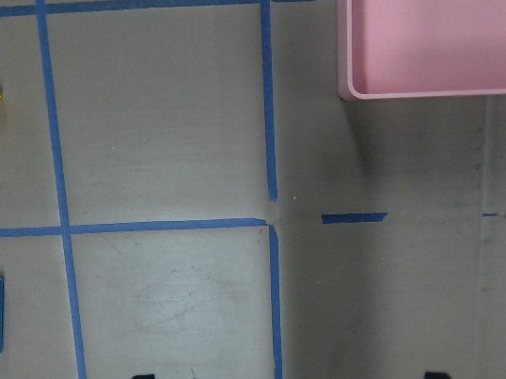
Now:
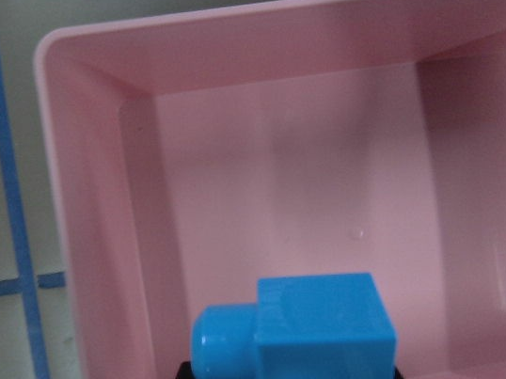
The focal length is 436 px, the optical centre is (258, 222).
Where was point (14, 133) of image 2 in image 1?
out of view
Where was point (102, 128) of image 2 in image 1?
out of view
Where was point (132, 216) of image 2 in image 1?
out of view
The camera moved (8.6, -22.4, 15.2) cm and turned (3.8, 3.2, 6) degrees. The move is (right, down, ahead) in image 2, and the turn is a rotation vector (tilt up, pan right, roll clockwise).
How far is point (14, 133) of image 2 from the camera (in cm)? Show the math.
In image 1: out of view, so can't triangulate
Depth ≈ 30.0 cm
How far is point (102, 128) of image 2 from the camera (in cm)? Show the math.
In image 1: out of view, so can't triangulate
Depth ≈ 25.1 cm
